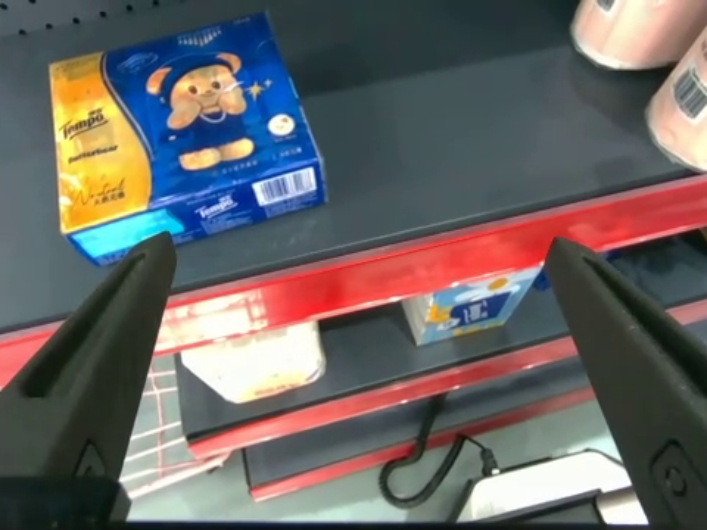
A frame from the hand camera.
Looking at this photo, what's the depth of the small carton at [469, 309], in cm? I'd say 63.3 cm.
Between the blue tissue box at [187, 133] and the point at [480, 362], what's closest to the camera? Should be the blue tissue box at [187, 133].
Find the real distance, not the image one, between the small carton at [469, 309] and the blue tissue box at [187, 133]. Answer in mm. Around 445 mm, point to point.
